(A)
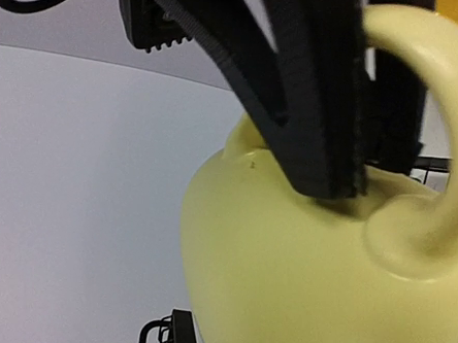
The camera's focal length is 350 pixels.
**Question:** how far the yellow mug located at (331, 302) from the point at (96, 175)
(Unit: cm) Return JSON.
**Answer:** {"value_cm": 58.5}

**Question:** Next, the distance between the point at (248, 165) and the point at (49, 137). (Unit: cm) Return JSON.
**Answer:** {"value_cm": 60.5}

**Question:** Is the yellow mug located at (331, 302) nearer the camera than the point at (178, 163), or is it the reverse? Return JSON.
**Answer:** {"value": "yellow mug located at (331, 302)"}

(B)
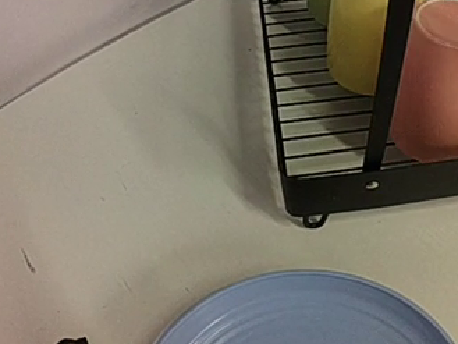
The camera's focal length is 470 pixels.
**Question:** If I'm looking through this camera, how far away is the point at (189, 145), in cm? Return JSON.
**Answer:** {"value_cm": 41.0}

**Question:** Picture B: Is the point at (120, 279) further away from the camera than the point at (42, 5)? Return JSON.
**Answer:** {"value": false}

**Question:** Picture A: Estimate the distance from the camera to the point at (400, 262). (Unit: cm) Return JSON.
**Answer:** {"value_cm": 4.6}

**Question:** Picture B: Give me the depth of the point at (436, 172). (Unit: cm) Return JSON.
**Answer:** {"value_cm": 29.3}

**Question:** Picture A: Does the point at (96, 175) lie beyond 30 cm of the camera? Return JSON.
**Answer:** {"value": true}

